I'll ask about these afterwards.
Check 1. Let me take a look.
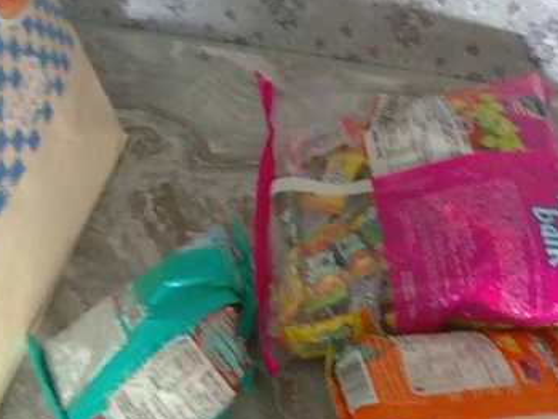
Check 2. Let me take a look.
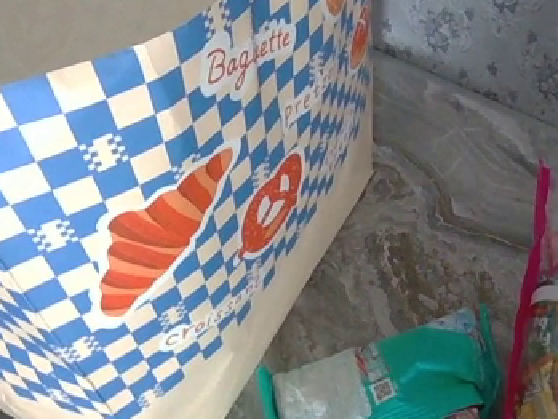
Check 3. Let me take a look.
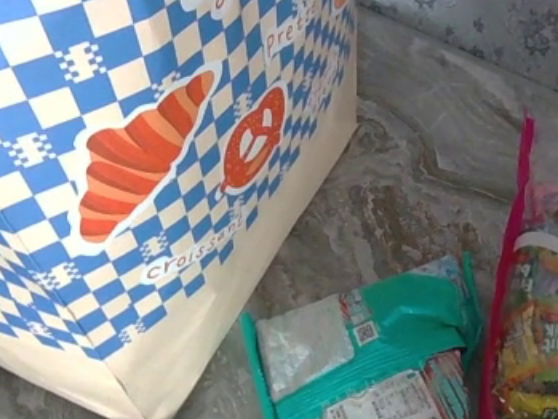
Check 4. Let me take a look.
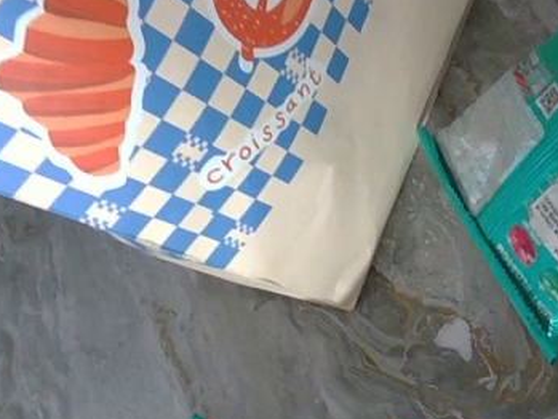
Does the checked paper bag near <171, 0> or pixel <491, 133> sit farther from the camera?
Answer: It's pixel <491, 133>.
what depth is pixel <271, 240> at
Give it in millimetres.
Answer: Close to 275 mm.
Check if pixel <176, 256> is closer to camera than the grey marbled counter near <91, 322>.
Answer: yes
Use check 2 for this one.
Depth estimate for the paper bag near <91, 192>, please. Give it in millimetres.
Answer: Maybe 198 mm.
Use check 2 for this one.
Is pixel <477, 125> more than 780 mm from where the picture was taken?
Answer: no
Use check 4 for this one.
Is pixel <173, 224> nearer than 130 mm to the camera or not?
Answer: no
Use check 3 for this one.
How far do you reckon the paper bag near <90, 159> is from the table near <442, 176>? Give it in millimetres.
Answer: I'd say 317 mm.
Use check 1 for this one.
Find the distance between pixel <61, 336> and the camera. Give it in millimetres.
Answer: Depth: 399 mm.
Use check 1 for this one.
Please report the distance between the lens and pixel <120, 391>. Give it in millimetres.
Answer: I'd say 347 mm.
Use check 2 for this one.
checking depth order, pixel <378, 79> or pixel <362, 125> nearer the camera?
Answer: Going with pixel <362, 125>.
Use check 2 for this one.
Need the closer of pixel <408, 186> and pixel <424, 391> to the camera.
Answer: Pixel <424, 391> is nearer.
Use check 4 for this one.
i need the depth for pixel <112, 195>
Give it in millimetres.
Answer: 223 mm.
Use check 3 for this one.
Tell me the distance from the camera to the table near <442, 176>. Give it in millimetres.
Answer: The depth is 470 mm.
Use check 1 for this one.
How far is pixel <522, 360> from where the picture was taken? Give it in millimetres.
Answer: The camera is 332 mm from pixel <522, 360>.
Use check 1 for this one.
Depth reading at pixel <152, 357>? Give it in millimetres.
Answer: The camera is 349 mm from pixel <152, 357>.
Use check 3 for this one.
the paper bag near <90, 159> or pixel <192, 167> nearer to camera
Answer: Closer: the paper bag near <90, 159>
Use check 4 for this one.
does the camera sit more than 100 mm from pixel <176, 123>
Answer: yes
